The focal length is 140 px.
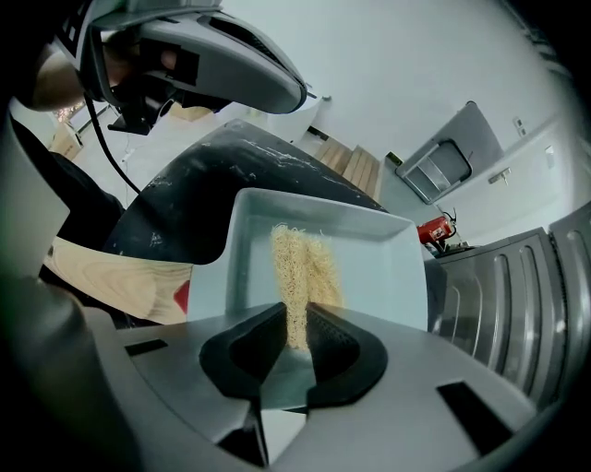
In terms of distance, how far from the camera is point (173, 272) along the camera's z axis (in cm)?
6.5

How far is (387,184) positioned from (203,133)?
207.1cm

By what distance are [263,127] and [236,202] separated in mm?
1874

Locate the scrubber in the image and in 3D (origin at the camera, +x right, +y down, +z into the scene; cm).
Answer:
[300, 262], at (0.3, 2.3, 11.2)

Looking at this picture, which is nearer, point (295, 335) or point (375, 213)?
point (295, 335)

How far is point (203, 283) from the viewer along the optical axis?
0.238 feet

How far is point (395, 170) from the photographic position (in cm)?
133.5

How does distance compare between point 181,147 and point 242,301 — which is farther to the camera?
point 181,147

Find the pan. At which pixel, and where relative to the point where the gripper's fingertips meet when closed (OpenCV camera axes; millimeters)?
[389,268], offset (122, -10, 47)

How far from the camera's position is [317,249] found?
0.392 ft

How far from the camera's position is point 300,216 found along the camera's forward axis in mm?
128

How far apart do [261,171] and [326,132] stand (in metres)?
1.852

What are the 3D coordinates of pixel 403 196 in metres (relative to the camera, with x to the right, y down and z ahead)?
(1.113, -0.398, 1.238)

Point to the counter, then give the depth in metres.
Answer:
[184,199], 0.116 metres

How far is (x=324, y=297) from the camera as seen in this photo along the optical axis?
11.2cm

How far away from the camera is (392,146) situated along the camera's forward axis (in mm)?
1244

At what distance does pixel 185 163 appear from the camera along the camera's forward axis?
4.98 inches

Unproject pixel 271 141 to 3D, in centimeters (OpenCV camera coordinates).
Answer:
(-3.6, -12.9, 17.0)

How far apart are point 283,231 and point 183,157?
156 mm

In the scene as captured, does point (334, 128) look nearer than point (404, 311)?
No
